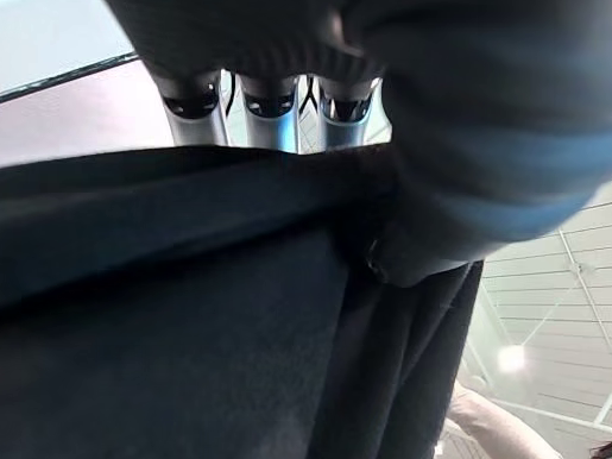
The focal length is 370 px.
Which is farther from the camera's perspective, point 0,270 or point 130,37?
point 130,37

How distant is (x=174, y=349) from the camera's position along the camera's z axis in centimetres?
9.5

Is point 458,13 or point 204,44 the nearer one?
point 458,13

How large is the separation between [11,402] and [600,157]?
5.26 inches

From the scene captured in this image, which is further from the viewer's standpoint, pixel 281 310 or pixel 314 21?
pixel 281 310

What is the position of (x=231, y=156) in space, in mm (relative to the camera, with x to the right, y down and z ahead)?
(-24, -23, 126)

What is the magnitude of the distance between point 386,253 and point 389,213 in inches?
0.52

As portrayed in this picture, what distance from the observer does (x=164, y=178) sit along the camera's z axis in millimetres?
109

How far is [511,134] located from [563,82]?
0.45 inches

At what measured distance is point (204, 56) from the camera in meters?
0.108

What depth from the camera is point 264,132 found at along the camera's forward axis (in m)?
0.160

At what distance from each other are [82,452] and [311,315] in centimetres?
6.3

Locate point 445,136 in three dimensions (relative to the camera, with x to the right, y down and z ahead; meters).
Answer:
(0.029, -0.019, 0.078)

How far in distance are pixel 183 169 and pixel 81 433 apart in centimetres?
7.4

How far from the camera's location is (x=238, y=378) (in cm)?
9.6

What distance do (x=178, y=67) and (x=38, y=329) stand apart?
0.271 feet

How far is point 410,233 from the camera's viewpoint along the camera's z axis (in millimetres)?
106

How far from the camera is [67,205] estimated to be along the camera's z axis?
9.3cm

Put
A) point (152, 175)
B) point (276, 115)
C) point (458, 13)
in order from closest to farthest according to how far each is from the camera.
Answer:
1. point (458, 13)
2. point (152, 175)
3. point (276, 115)

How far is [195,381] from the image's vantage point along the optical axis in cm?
9.2

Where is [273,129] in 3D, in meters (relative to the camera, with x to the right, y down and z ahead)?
(-0.013, -0.040, 0.157)

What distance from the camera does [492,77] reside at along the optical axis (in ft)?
0.217

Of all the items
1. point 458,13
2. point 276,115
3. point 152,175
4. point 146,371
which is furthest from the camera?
point 276,115
